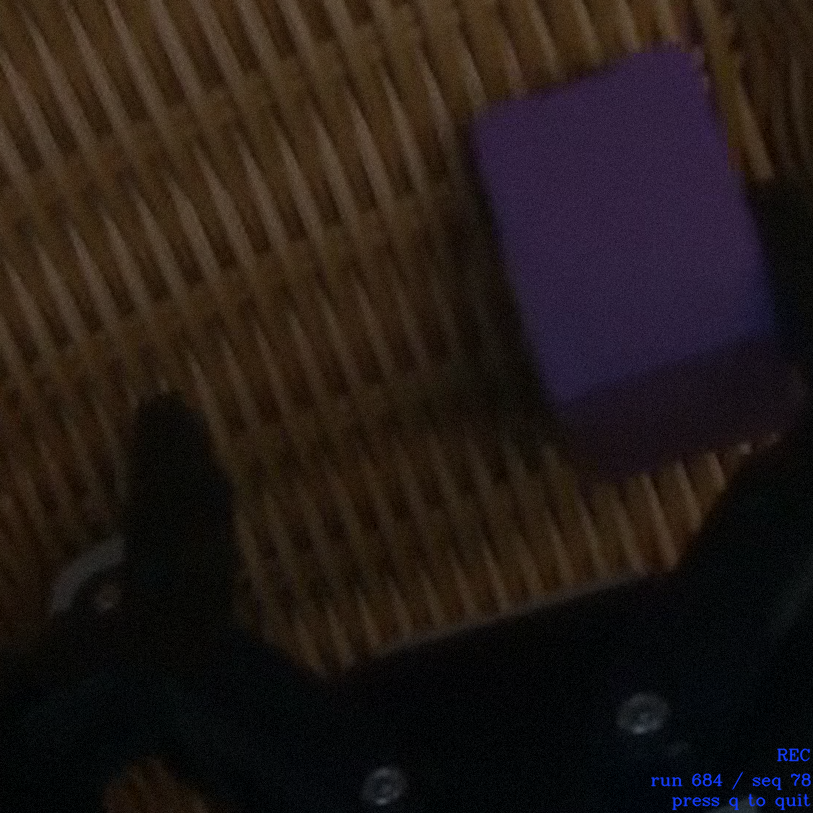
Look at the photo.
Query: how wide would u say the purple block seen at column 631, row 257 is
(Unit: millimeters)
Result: My estimate is 31 mm.
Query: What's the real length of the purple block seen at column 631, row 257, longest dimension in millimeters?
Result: 52 mm or so.
